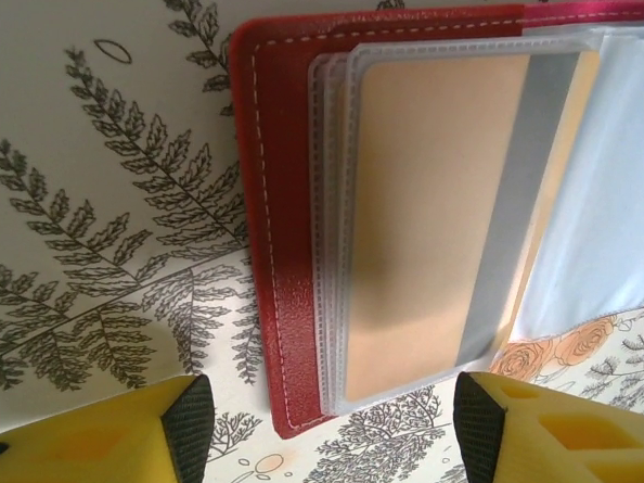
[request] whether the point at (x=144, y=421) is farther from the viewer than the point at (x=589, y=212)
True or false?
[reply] False.
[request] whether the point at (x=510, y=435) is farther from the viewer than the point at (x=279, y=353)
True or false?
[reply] False.
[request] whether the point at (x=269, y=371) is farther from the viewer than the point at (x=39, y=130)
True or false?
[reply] True.
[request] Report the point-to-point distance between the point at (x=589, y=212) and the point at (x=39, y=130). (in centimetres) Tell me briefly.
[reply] 13.3 centimetres or so.
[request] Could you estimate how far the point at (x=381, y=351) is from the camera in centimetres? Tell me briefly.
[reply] Roughly 10.7 centimetres.
